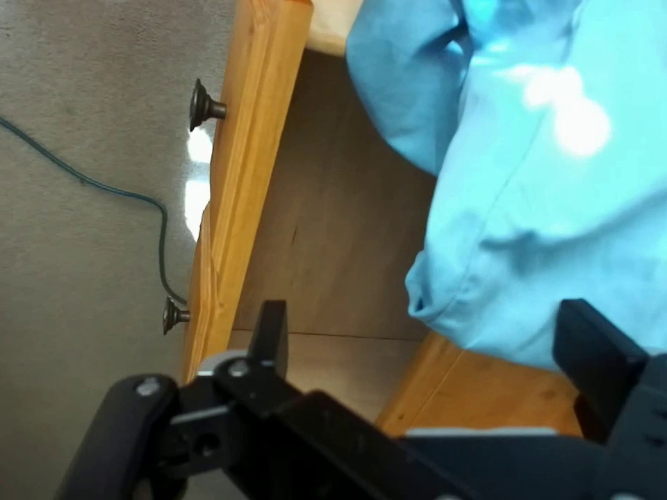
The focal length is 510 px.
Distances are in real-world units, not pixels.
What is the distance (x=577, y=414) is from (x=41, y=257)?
113.9 centimetres

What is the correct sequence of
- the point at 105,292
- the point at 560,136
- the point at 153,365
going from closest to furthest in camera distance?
1. the point at 560,136
2. the point at 105,292
3. the point at 153,365

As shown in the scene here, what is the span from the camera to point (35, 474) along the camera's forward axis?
1733 mm

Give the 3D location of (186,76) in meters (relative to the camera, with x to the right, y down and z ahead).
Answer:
(-0.271, -0.322, 0.942)

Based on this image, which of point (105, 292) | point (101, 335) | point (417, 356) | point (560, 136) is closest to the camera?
point (560, 136)

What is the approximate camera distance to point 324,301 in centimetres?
51.0

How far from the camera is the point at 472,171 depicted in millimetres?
155

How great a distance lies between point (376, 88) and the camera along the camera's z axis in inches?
9.24

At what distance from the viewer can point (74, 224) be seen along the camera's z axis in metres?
1.11

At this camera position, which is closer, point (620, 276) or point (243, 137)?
point (620, 276)

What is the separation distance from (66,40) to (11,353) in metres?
0.87

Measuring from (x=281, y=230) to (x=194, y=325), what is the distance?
117 millimetres

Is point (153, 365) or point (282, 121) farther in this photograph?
point (153, 365)

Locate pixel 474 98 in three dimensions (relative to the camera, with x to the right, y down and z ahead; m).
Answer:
(0.050, -0.053, 0.180)

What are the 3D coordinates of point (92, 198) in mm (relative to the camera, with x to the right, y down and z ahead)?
(-509, -110, 1077)

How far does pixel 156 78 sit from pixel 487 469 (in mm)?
981

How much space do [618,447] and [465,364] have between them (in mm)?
268

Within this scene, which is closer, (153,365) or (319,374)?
(319,374)

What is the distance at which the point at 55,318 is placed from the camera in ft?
4.20

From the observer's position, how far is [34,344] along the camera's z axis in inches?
51.96

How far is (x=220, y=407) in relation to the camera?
0.11 meters

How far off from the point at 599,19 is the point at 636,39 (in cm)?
1.4

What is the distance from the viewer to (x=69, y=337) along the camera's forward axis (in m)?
1.33
